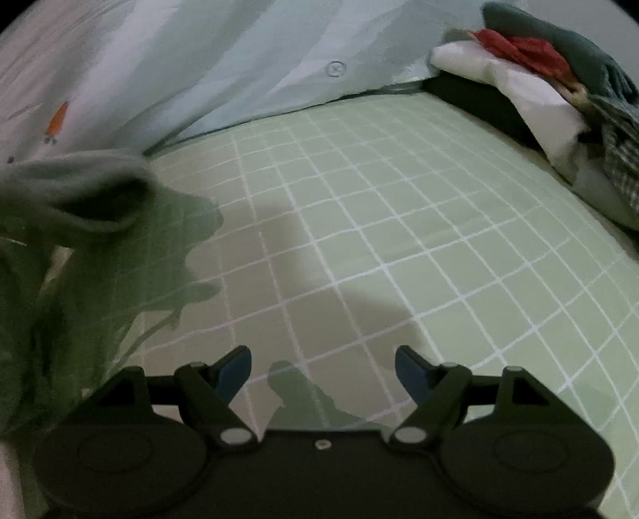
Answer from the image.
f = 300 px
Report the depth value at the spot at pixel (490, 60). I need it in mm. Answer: It's roughly 289 millimetres from the lens.
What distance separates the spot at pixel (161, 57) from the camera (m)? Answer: The spot at pixel (161, 57) sits about 0.273 metres away.
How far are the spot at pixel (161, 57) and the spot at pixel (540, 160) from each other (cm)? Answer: About 52.3 centimetres apart.
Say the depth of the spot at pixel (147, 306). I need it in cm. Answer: I'd say 21.4 centimetres.
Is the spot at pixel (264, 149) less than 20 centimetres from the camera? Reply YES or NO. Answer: NO.
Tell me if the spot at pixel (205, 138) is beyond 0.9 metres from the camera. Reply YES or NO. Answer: NO.
